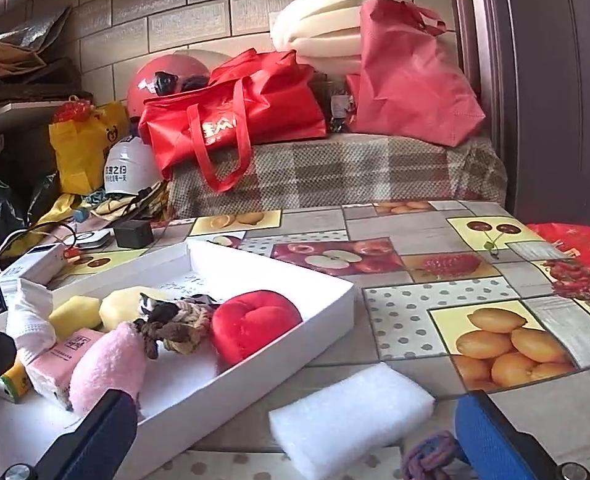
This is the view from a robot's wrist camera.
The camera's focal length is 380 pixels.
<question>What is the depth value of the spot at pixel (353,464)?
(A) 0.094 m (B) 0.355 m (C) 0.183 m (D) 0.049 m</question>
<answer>C</answer>
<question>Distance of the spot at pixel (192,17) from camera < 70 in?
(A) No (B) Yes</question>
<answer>B</answer>
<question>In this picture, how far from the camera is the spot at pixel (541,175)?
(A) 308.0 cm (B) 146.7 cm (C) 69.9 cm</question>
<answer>C</answer>
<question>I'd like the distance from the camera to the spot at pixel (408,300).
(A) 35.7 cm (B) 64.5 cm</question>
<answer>A</answer>
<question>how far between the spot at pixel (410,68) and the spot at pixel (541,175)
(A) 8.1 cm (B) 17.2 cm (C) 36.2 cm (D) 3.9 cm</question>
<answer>C</answer>
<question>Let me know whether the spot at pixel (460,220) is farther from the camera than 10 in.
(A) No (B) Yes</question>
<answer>B</answer>
